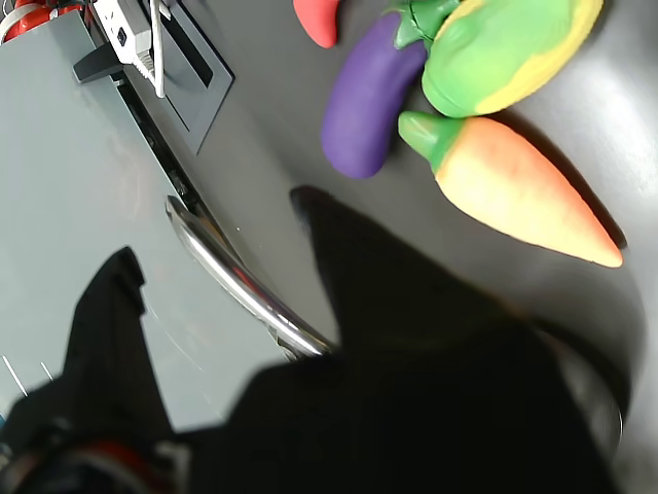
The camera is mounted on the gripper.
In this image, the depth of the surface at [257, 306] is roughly 306 millimetres.
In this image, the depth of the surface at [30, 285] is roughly 470 millimetres.
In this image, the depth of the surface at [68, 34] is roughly 523 millimetres.
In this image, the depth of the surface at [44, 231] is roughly 488 millimetres.
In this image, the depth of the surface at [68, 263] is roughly 496 millimetres.
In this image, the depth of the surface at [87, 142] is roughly 528 millimetres.
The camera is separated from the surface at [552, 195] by 194 millimetres.
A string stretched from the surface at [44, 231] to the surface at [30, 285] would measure 75 millimetres.
